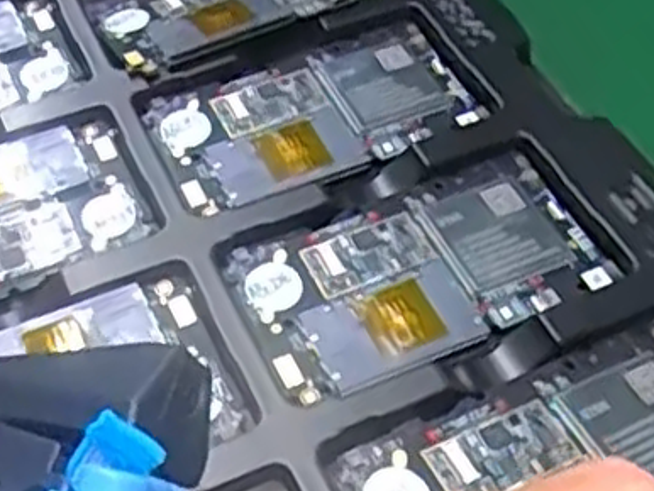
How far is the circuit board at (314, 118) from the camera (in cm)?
41.1
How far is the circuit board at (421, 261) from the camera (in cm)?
36.2
